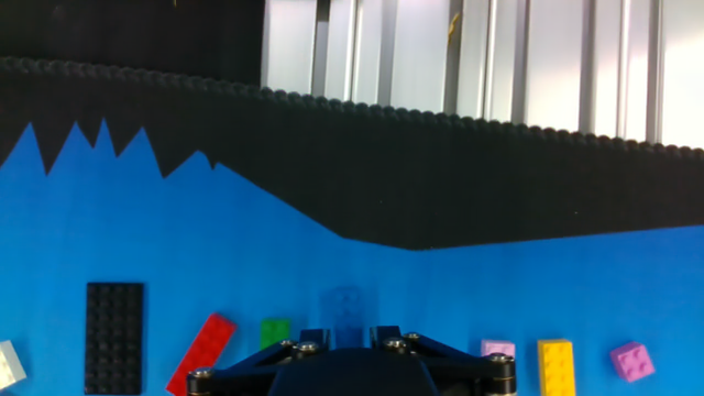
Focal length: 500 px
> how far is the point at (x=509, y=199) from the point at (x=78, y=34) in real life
27.8 centimetres
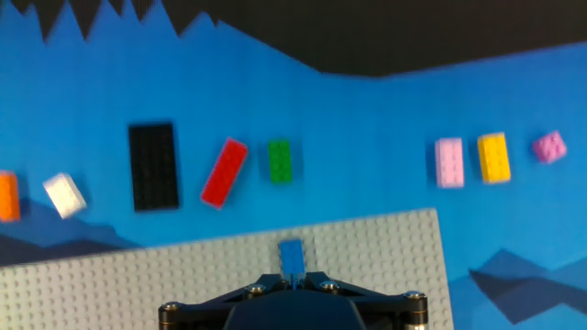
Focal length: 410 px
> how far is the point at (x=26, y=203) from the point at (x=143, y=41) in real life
14.9 centimetres
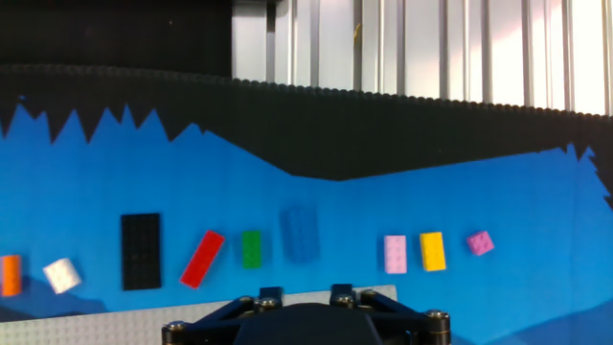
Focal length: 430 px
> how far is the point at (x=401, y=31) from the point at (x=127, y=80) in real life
25.4 centimetres
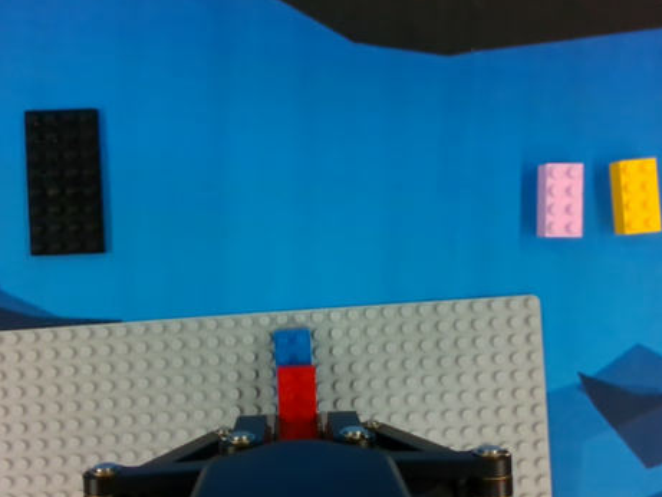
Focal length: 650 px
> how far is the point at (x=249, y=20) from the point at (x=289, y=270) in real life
11.4 centimetres
